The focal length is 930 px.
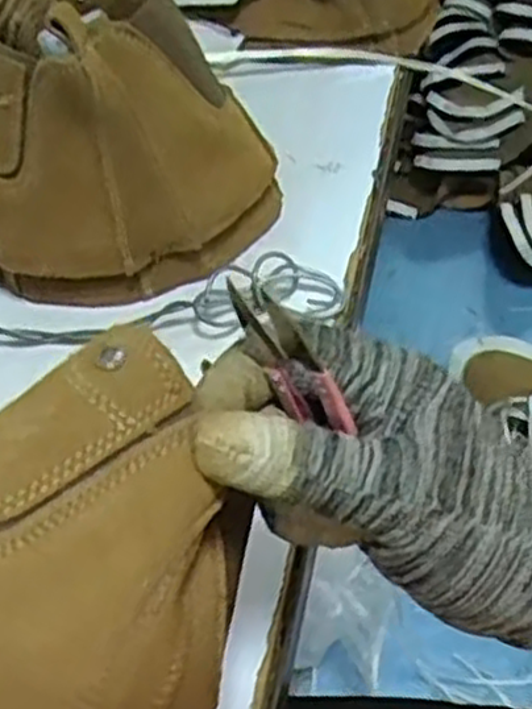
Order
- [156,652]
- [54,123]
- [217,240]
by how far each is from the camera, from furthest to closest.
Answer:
[217,240] → [54,123] → [156,652]

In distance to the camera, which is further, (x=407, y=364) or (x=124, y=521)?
(x=407, y=364)

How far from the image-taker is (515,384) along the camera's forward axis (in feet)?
4.86

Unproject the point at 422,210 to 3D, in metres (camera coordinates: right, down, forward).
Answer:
(0.304, -0.280, 1.789)

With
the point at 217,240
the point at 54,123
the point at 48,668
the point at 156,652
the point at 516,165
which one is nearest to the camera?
the point at 48,668

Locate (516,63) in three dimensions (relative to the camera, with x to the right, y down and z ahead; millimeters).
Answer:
(468, -542, 1707)

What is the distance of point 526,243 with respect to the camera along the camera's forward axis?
1585 mm

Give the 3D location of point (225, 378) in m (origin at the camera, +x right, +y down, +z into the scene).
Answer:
(-0.012, 0.007, 0.282)

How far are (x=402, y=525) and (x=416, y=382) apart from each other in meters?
0.05

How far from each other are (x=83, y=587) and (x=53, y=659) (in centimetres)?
1.9

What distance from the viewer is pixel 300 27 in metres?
0.69

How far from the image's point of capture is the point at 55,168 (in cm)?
48.7

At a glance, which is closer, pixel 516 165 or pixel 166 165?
pixel 166 165

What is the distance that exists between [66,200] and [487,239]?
1.32 meters

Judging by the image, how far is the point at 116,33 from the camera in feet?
1.55

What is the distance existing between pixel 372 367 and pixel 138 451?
0.08m

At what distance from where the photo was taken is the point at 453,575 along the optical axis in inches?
10.53

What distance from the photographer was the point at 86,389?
0.26 meters

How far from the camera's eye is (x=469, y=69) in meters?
1.71

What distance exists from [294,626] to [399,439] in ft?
0.59

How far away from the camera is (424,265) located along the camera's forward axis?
168.7cm

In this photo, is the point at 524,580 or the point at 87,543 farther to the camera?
the point at 524,580

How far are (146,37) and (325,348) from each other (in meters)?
0.26
